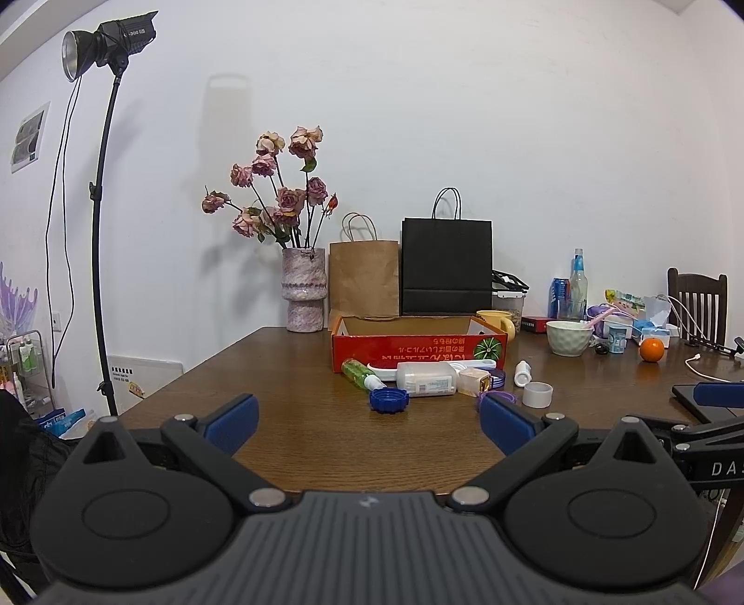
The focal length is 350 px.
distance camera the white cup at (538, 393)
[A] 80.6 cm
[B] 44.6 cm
B
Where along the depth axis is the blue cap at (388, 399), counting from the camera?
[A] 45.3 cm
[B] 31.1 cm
A
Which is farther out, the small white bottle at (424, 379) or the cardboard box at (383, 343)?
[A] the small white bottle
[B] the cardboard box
B
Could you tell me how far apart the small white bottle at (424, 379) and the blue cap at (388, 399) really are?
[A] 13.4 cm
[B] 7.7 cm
B
